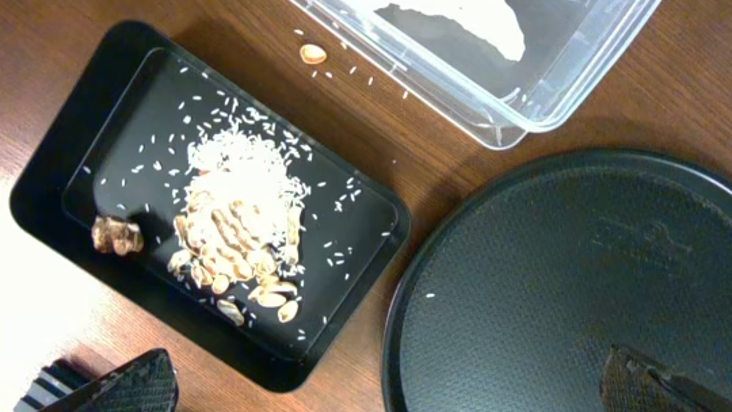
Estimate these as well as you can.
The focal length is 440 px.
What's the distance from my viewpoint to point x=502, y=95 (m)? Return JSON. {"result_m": 0.358}
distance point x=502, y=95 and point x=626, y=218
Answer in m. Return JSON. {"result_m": 0.150}
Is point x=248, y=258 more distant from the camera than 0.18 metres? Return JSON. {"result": true}
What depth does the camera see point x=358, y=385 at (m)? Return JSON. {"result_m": 0.389}
